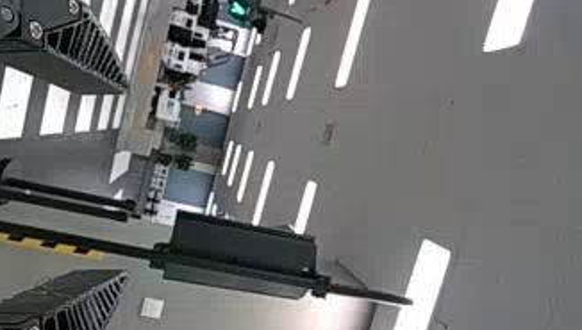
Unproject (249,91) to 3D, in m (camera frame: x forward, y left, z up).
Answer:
(8.579, 0.942, 1.614)

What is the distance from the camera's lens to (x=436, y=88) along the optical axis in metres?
2.759

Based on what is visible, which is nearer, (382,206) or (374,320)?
(374,320)

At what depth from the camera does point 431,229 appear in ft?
7.952

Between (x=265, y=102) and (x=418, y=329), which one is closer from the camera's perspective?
(x=418, y=329)

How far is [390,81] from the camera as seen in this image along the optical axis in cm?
343.3

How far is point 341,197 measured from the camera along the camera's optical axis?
375.7cm

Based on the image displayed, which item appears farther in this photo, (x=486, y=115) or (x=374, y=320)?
(x=374, y=320)

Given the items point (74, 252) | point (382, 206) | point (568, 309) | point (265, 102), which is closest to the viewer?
point (568, 309)

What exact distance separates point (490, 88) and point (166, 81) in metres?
6.589

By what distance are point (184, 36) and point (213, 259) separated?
6554 millimetres

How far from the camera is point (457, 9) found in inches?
109.11

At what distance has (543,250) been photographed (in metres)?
1.703

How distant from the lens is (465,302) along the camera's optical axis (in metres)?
2.006

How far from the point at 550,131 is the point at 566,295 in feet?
2.386

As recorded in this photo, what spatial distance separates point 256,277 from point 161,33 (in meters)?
5.899

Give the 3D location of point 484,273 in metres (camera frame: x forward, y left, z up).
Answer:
(1.952, -0.951, -0.540)

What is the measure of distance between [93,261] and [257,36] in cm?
762.9

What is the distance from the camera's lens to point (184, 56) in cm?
745.9

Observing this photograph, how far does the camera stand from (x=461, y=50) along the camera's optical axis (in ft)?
8.598

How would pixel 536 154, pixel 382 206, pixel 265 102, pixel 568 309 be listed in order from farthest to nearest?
pixel 265 102 > pixel 382 206 > pixel 536 154 > pixel 568 309

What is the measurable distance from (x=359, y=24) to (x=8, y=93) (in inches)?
136.68

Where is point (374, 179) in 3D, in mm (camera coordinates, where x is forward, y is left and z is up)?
(3260, -679, -122)
